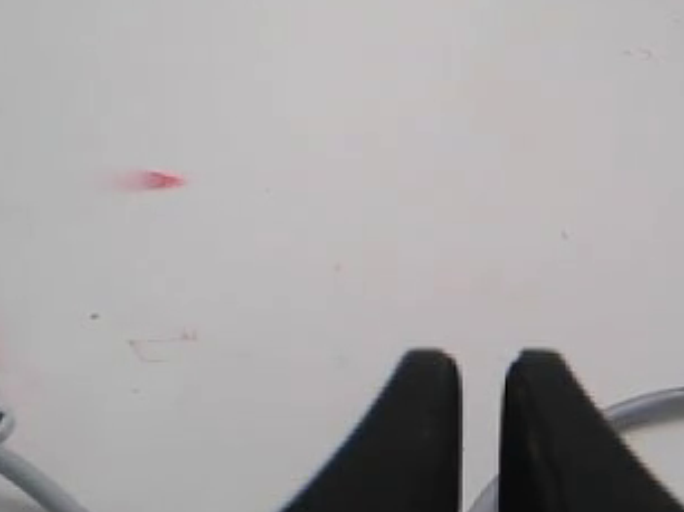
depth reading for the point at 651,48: 55.7 cm
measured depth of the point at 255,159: 48.5 cm
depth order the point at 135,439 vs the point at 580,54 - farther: the point at 580,54
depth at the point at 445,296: 40.8 cm
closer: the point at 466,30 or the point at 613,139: the point at 613,139
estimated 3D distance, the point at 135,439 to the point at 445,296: 12.0 cm
